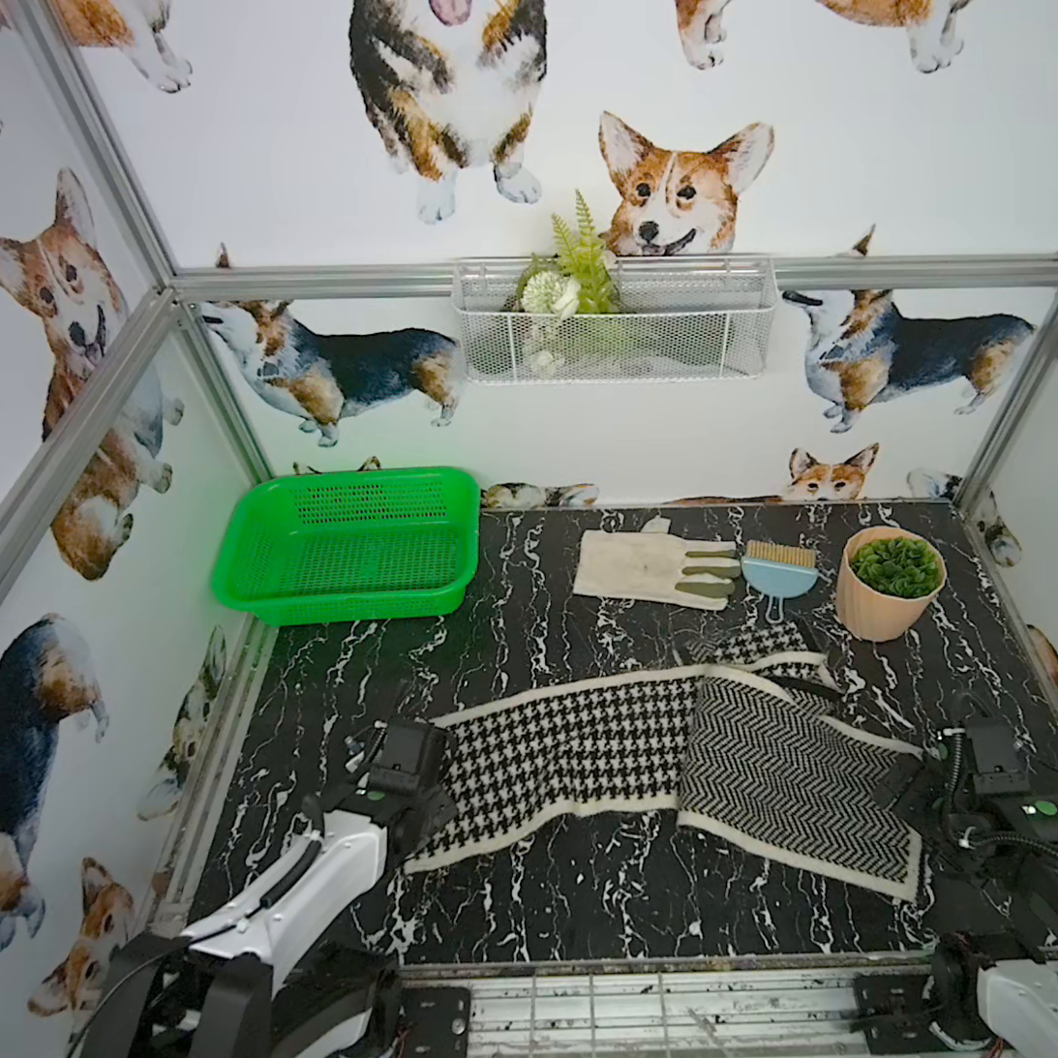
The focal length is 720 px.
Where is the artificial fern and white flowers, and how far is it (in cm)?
(573, 285), 83.3 cm
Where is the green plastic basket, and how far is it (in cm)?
(293, 547), 118.5 cm
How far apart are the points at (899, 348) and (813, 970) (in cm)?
84.3
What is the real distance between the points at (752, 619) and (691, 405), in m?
0.344
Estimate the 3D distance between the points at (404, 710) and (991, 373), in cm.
100.2
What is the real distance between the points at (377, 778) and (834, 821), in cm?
55.0
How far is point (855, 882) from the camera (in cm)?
84.9
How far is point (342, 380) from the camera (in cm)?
107.7
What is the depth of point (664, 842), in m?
0.880
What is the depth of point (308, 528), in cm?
120.8
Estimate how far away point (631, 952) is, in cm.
80.2
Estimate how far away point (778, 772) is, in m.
0.910
